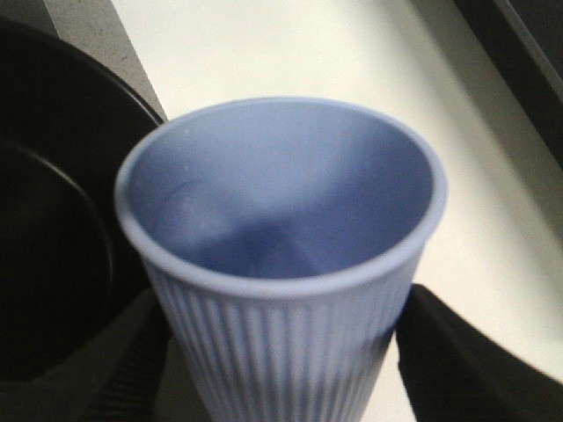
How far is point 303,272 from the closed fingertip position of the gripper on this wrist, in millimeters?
56

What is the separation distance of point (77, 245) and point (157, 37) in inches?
11.85

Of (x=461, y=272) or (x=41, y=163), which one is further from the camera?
(x=461, y=272)

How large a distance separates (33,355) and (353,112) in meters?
0.218

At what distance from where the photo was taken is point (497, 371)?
0.267 ft

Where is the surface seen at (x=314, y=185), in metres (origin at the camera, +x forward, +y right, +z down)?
(0.168, 0.012, -0.006)

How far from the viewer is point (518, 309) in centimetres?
35.4

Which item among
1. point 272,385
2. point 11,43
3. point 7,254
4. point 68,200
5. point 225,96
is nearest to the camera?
point 272,385

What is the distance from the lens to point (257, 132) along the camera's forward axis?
0.161m

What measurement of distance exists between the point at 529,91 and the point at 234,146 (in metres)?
0.214

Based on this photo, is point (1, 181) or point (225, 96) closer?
point (1, 181)

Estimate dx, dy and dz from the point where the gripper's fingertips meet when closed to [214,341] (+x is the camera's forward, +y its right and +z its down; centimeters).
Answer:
(-2.3, -1.6, -0.1)

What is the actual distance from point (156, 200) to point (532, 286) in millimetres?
325

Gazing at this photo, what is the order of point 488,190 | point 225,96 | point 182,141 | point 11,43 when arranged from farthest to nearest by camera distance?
point 225,96 → point 488,190 → point 11,43 → point 182,141

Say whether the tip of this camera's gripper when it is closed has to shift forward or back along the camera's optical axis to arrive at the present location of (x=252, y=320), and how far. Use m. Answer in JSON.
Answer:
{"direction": "back", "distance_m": 0.030}

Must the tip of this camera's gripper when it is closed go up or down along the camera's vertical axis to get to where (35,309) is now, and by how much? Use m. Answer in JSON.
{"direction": "down", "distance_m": 0.031}

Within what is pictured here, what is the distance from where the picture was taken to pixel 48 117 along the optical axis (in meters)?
0.254

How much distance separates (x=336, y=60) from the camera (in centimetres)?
39.3

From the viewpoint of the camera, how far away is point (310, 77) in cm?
40.8

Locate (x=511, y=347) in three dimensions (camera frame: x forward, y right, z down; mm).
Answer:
(362, 189, 121)

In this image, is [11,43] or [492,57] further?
[492,57]

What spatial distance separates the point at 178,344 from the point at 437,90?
330 millimetres

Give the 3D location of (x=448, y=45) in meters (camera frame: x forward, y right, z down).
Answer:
(0.347, 0.130, -0.125)

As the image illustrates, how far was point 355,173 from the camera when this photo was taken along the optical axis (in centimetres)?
15.4

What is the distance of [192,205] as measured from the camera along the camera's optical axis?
0.152 metres

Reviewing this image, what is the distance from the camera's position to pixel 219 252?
16.3 cm

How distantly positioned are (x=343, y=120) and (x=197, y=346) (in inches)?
3.76
